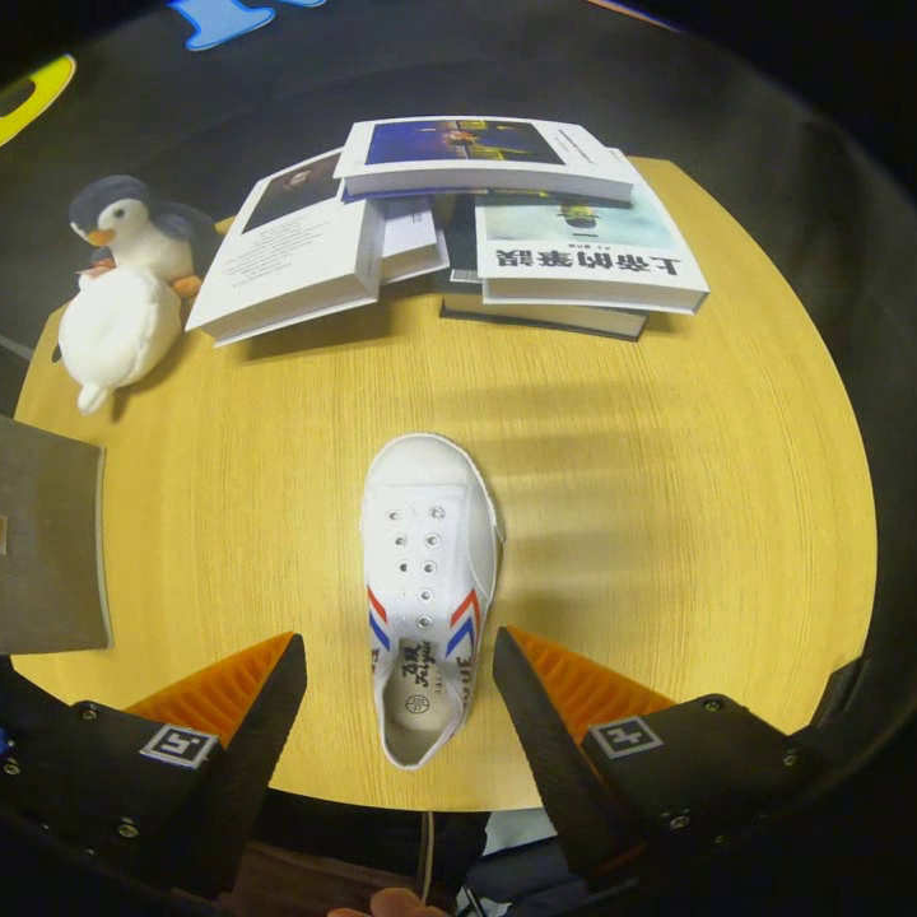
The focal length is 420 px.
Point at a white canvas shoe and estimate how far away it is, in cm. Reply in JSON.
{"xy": [427, 586], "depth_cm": 23.2}
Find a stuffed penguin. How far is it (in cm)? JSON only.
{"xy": [148, 243], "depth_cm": 33.6}
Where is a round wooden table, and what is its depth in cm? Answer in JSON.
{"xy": [666, 508], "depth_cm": 24.6}
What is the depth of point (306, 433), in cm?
33.8
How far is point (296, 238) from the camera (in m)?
0.28
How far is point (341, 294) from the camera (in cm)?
26.9
